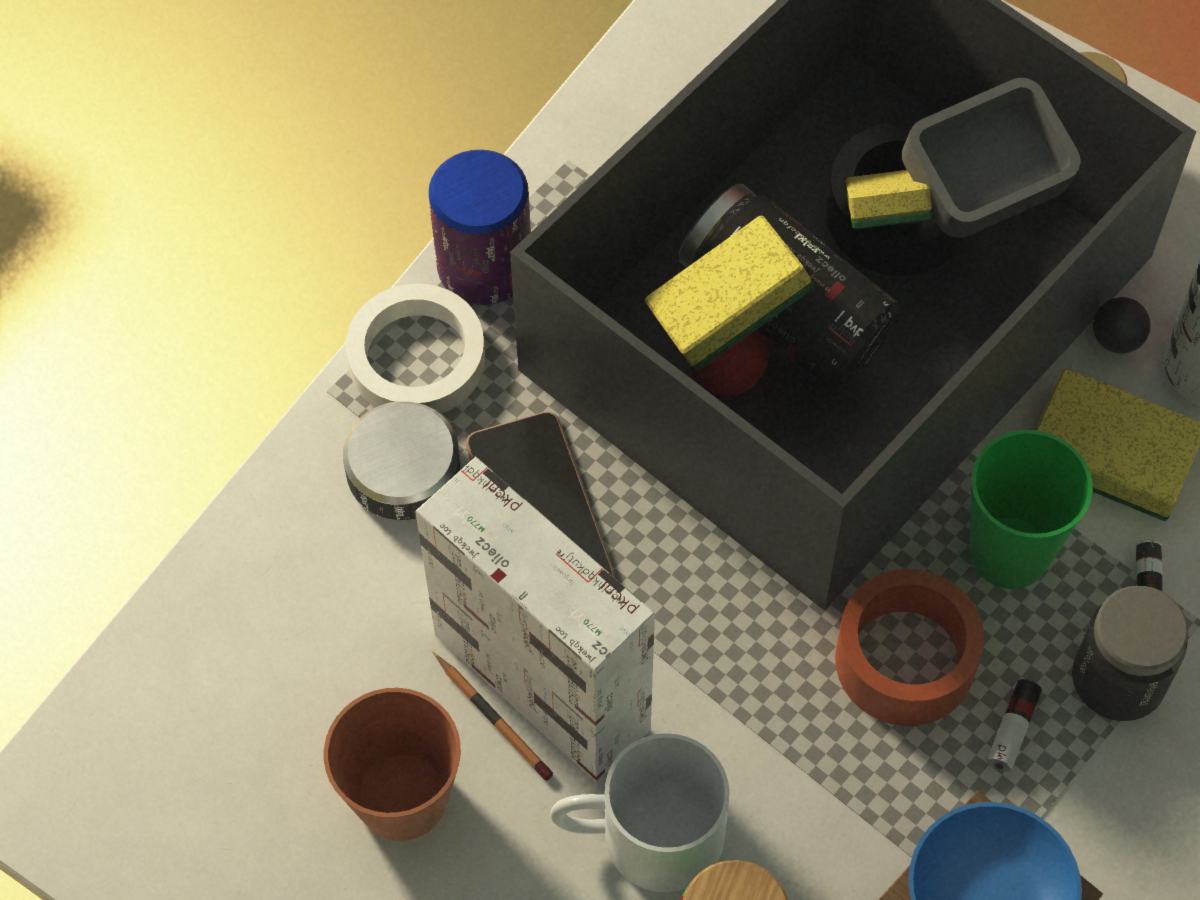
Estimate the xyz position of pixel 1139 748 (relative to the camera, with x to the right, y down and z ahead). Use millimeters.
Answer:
(379, 210, 1788)

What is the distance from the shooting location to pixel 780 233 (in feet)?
6.04

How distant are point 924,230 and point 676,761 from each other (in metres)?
0.46

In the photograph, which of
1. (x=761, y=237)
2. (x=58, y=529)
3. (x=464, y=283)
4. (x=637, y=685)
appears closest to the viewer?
(x=637, y=685)

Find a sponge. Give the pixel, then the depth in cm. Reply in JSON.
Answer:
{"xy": [1123, 442], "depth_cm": 186.5}

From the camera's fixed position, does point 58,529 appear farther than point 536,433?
Yes

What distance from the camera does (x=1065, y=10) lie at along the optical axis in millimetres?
2850

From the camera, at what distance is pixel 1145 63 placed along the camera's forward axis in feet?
9.24

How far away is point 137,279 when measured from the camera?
2.69 metres

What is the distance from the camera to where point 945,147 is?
6.140ft

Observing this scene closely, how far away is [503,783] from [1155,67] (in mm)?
1403

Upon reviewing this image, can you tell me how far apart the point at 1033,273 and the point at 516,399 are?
0.41m

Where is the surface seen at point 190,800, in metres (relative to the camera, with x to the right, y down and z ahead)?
(-0.286, 0.244, 1.774)

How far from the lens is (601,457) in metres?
1.89

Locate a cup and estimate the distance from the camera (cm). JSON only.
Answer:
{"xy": [394, 761], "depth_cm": 178.2}

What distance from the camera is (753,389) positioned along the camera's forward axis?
6.287 feet

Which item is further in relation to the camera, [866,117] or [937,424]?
[866,117]

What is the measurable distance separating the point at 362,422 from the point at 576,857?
1.179 ft

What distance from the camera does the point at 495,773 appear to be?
5.846 ft
